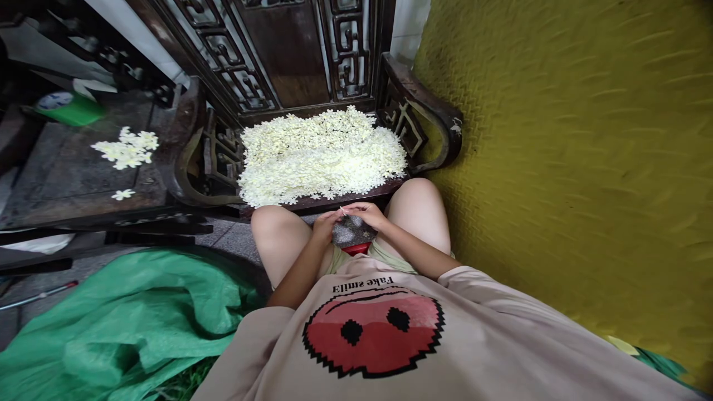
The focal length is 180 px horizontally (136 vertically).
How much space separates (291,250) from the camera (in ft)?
1.290

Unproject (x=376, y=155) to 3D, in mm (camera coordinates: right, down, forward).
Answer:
(83, -197, 573)

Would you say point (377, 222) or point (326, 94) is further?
point (326, 94)

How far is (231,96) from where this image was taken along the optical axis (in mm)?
567

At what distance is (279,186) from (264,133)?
0.305m

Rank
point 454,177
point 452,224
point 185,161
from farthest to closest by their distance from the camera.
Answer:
point 452,224
point 454,177
point 185,161

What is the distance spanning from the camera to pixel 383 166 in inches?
23.32

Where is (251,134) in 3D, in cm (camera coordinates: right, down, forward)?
(-36.4, -32.5, 64.2)

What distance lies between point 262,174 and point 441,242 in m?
0.530

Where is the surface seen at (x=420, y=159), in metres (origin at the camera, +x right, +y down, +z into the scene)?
(0.230, -0.184, 0.582)

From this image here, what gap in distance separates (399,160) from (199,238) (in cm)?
107.1

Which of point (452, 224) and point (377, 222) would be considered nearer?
point (377, 222)

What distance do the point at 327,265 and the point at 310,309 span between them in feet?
0.478

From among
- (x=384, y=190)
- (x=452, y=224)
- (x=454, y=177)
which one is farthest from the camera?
(x=384, y=190)

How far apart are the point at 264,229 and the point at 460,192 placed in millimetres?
486

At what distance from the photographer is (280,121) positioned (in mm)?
647

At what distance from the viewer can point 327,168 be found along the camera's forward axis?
0.530 meters

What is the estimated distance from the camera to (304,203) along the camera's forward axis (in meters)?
0.567

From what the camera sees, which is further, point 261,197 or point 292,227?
point 261,197

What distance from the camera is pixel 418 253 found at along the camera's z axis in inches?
14.04

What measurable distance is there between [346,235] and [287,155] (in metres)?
0.537

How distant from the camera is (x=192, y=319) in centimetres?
40.5

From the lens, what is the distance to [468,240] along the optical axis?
446 millimetres
